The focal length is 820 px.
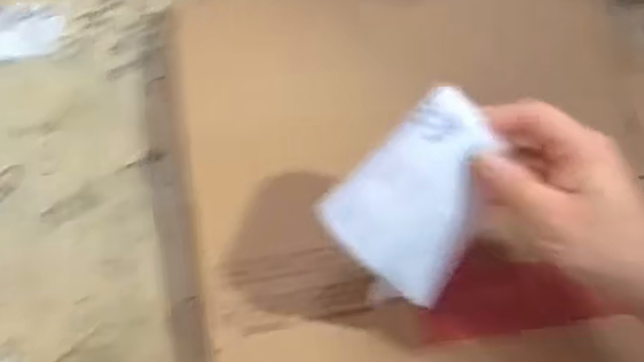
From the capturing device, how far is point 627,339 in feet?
1.476

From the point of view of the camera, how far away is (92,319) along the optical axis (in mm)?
511

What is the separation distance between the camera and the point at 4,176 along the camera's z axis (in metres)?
0.559

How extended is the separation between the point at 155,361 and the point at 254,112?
0.541 feet

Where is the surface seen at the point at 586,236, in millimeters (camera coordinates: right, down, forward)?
(131, 28, 398)

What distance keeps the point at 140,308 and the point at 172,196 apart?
78 millimetres

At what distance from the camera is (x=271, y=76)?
532 mm

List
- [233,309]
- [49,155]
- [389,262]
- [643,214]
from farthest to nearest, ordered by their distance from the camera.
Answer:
[49,155] > [233,309] > [389,262] > [643,214]

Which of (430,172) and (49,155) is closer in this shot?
(430,172)

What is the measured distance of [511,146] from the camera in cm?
41.6

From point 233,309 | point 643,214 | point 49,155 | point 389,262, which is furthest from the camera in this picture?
point 49,155

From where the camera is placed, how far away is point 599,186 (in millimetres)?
394

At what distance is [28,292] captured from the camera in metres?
0.520

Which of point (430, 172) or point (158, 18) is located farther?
point (158, 18)

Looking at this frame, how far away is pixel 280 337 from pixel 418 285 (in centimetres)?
9.3

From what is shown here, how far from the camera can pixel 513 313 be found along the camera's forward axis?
0.476 metres

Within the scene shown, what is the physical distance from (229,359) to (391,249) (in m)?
0.116

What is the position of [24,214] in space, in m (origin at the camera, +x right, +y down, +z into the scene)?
(-0.192, 0.021, 0.544)

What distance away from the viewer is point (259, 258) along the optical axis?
1.632 feet

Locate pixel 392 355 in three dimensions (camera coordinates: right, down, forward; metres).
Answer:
(0.041, 0.101, 0.476)

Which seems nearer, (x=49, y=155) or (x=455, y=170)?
(x=455, y=170)

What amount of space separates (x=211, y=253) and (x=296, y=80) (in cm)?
12.4

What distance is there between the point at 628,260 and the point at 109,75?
1.268ft
